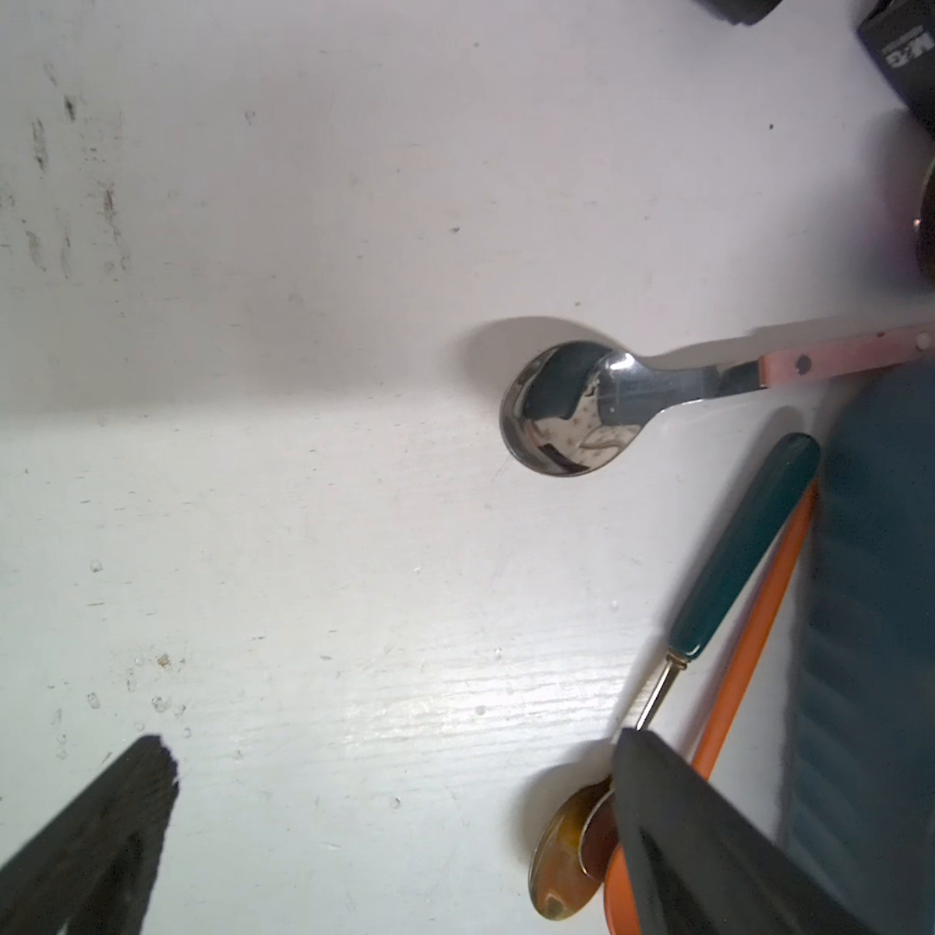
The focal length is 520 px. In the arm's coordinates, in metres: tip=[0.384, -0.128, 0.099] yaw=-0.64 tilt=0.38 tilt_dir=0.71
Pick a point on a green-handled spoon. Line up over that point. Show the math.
Green-handled spoon: pixel (576, 842)
Where the gripper would land: (381, 589)
Gap right in the picture ≈ 0.070 m
Gap up in the picture ≈ -0.091 m
Picture right, in the arm's axes = (cos(yaw), sin(yaw)) = (cos(-0.64), sin(-0.64)) = (0.802, -0.597)
Picture up, in the arm's axes = (-sin(yaw), cos(yaw)) = (0.597, 0.802)
Move = gap right × picture right + gap up × picture up = 0.070 × (0.802, -0.597) + (-0.091) × (0.597, 0.802) = (0.002, -0.115) m
Target = tip + move = (0.384, -0.128) + (0.002, -0.115) = (0.386, -0.243) m
Length of the move = √(0.002² + (-0.115)²) = 0.115 m
Already lined up (within 0.02 m)? 0.115 ≥ 0.02, so no
